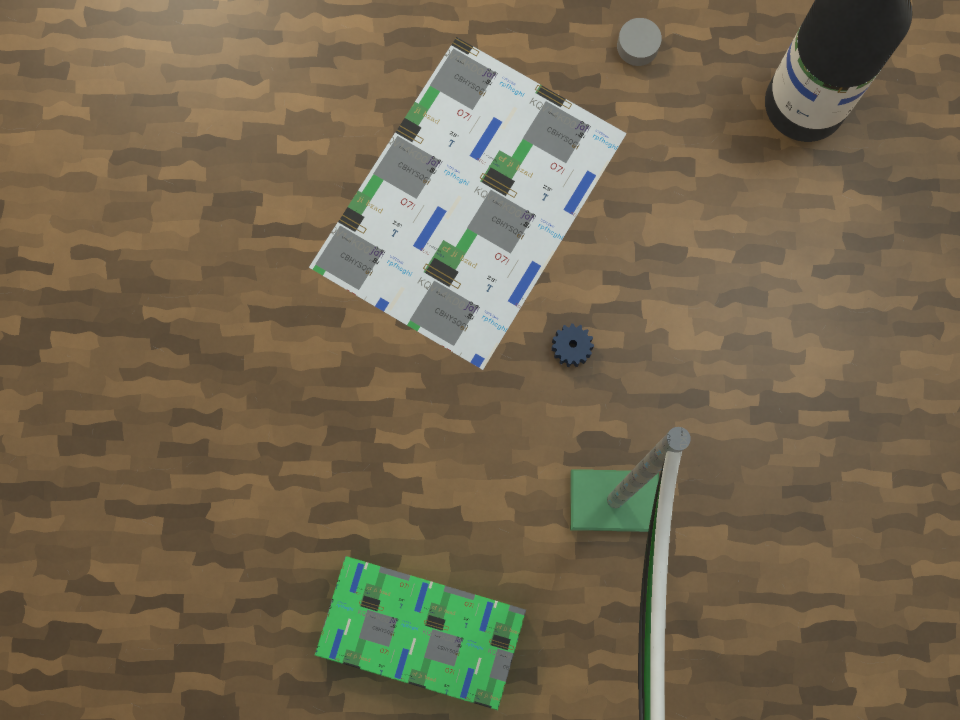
the cylinder at x=639, y=41 z distance from camera: 1.58 m.
the cylinder at x=639, y=41 to the spot at x=368, y=83 dist: 0.29 m.
sensor-to-box at x=421, y=632 distance: 1.44 m.
